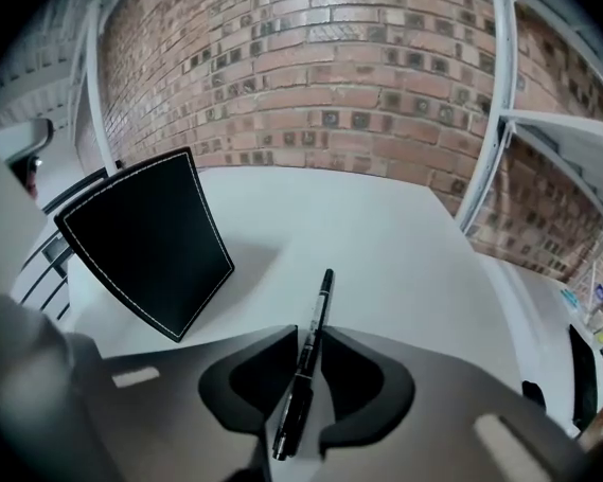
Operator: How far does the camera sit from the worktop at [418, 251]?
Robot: 19 centimeters
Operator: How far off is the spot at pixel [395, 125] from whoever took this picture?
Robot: 33 centimeters
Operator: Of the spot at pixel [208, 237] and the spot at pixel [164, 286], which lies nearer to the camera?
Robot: the spot at pixel [164, 286]
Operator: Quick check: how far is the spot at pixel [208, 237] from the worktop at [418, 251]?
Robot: 26 centimeters
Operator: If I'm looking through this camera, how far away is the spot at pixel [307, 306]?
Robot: 15 centimeters
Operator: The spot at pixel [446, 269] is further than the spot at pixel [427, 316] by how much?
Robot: 4 centimeters
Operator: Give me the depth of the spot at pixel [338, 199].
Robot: 31 centimeters
